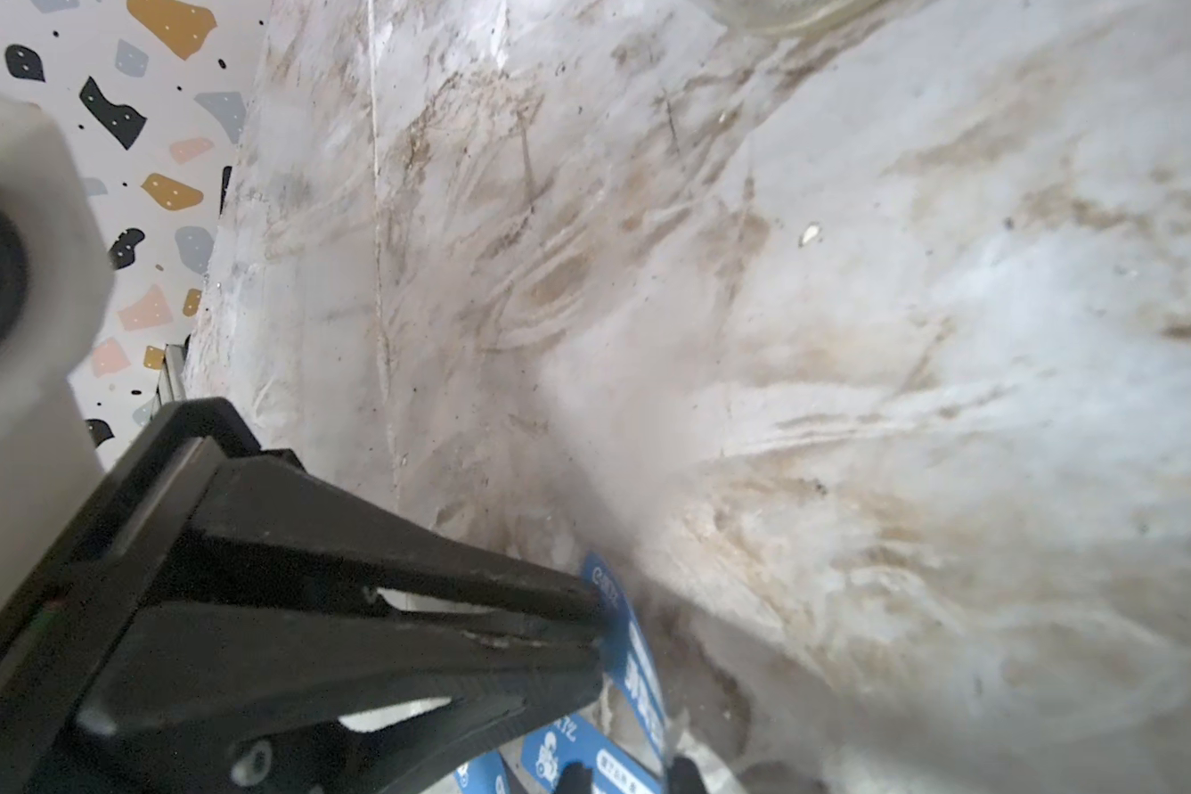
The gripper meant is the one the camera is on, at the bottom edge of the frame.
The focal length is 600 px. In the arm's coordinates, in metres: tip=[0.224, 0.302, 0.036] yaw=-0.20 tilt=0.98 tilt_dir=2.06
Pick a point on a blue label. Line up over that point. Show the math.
Blue label: at (484, 779)
Spot straight below the gripper: (712, 768)
Error right in the image: about -0.072 m
Error up in the image: about -0.015 m
Image right, in the arm's axes = (cos(yaw), sin(yaw)) = (cos(-0.20), sin(-0.20)) = (0.980, -0.199)
Image up, in the arm's axes = (-sin(yaw), cos(yaw)) = (0.199, 0.980)
Move = error right * image right + error up * image up = -0.072 * (0.980, -0.199) + (-0.015) * (0.199, 0.980) = (-0.074, 0.000) m
Goal = tip + move = (0.224, 0.302) + (-0.074, 0.000) = (0.150, 0.302) m
Length of the move = sqrt((-0.074)^2 + 0.000^2) = 0.074 m
Lined up before the move (within 0.02 m)? 0.074 >= 0.02, so no
